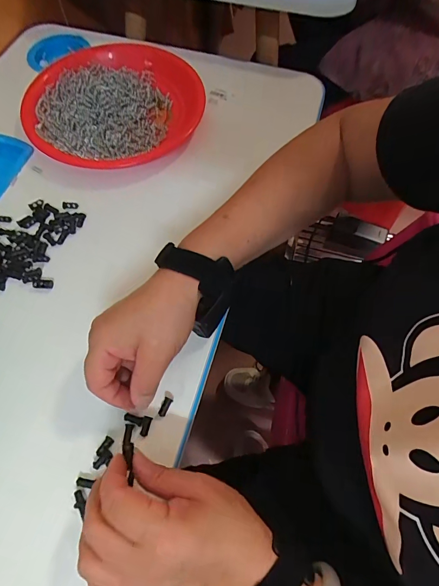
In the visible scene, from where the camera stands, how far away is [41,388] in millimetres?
324

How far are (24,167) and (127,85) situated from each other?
180mm

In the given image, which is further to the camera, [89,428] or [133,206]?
[133,206]

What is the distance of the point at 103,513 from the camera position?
225mm

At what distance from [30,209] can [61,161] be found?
6.9cm

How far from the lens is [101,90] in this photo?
0.465m

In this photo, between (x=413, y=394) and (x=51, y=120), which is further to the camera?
(x=51, y=120)

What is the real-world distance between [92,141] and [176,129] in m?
0.106

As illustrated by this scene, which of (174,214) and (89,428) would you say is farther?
(174,214)

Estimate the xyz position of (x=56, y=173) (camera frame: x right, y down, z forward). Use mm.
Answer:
(-194, -142, 422)

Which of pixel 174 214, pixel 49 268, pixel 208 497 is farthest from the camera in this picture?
pixel 174 214

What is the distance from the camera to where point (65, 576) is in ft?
0.853

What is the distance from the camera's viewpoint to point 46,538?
0.272 metres

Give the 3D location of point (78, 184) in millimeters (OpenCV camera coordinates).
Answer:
(-164, -125, 411)

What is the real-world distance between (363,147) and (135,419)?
35.7cm

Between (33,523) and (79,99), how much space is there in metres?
0.476

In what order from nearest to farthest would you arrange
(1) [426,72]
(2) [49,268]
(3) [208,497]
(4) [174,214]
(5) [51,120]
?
1. (3) [208,497]
2. (2) [49,268]
3. (4) [174,214]
4. (5) [51,120]
5. (1) [426,72]

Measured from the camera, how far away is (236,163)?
0.903m

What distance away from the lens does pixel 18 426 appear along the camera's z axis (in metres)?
0.310

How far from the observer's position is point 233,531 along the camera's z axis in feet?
0.752

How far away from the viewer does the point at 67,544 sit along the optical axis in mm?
269

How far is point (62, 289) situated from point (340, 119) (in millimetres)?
324

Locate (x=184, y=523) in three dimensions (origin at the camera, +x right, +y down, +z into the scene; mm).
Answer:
(-21, 140, 216)
